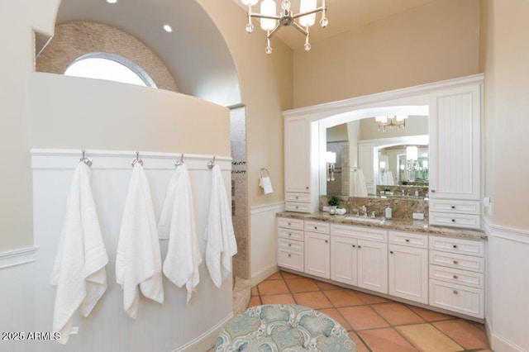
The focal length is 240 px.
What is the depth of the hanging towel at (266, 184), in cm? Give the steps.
Edges: (263, 176), (268, 194)
Actual span ≈ 26.9 cm
Span in the image = √((268 - 263)² + (194 - 176)²) = 19 px
Depth = focal length · actual span / span in the image = 240 · 26.9 / 19 = 339.8 cm
